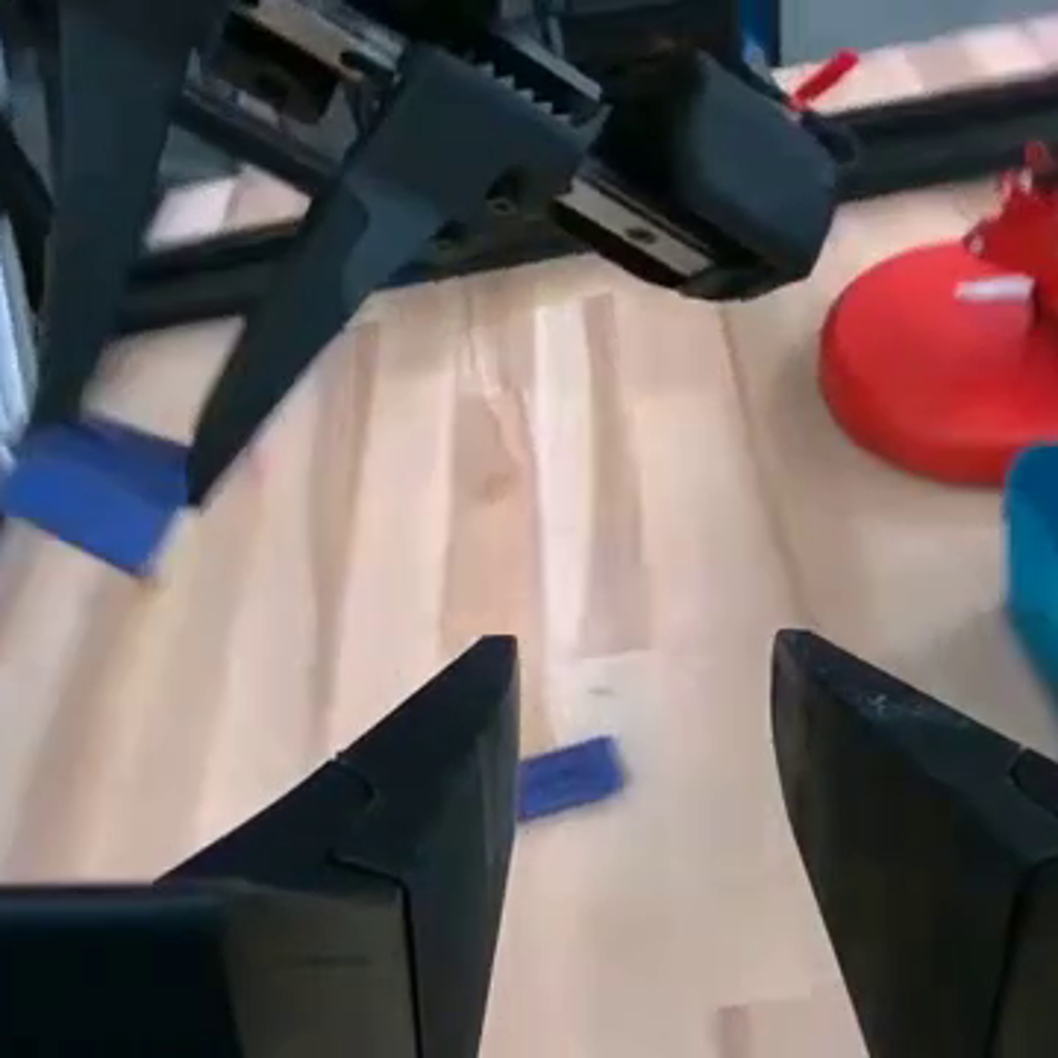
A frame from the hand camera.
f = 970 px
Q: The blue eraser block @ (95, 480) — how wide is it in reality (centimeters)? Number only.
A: 2.3
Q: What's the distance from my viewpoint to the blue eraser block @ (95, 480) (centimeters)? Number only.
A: 12.6
